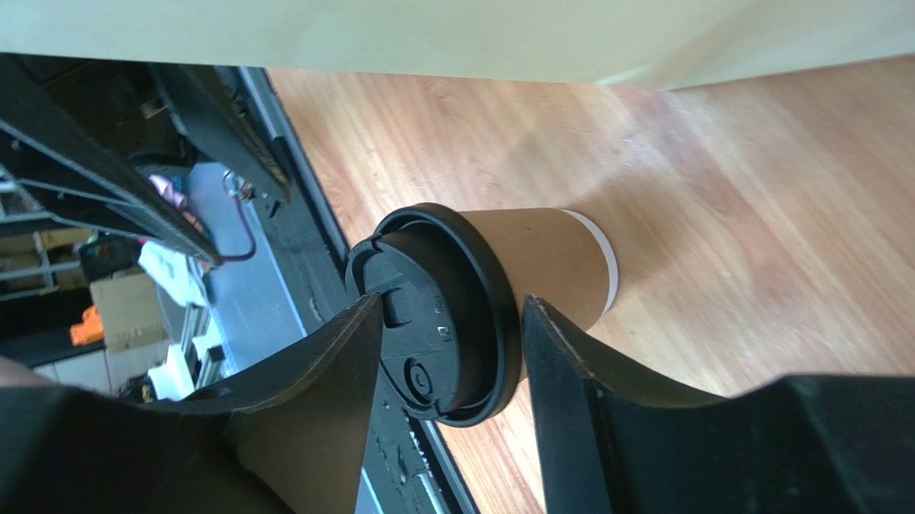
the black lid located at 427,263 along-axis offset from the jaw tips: 1.6 centimeters
